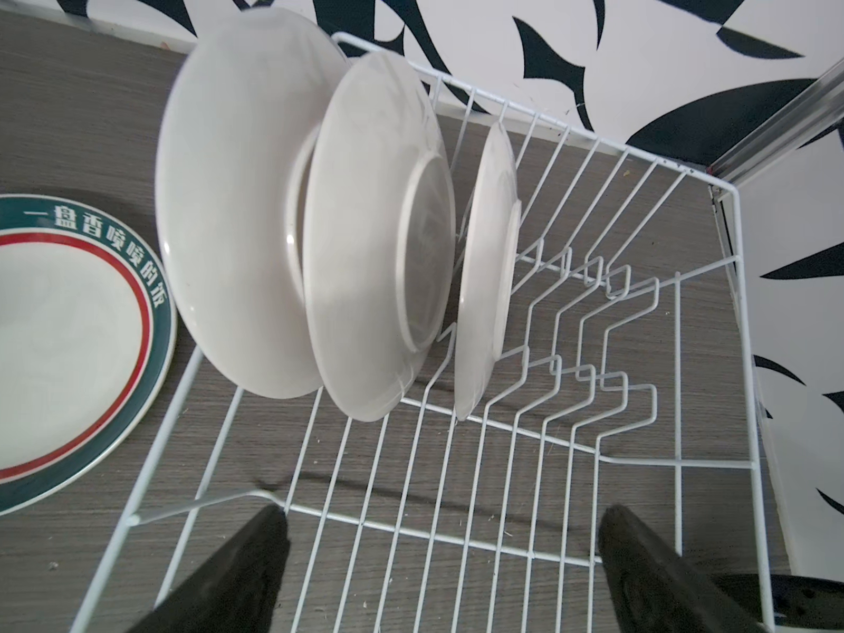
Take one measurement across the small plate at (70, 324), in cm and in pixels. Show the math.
Real size: about 18.6 cm
Edges: (69, 200), (69, 482)
Size in pixels = 482 - 200 = 282 px
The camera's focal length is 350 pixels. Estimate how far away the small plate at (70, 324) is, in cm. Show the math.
Distance = focal length * real size / size in pixels = 350 * 18.6 / 282 = 23.1 cm
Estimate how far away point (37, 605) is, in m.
0.216
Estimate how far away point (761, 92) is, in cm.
40.7
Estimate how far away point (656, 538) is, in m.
0.077
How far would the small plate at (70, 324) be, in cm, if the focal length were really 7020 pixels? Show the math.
Distance = focal length * real size / size in pixels = 7020 * 18.6 / 282 = 463.0 cm
